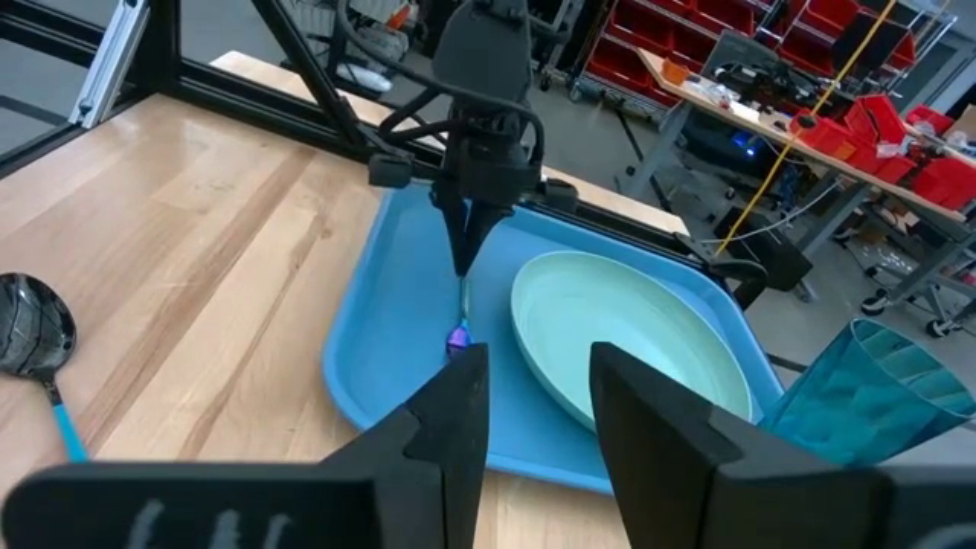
Question: Where would you grab the spoon at (38, 336), its right or left side, to pull it out toward the nearest side edge of the image?
Answer: Left

Question: Swiping the spoon at (38, 336) away from the gripper: left or right, from the camera's view?
Answer: Left

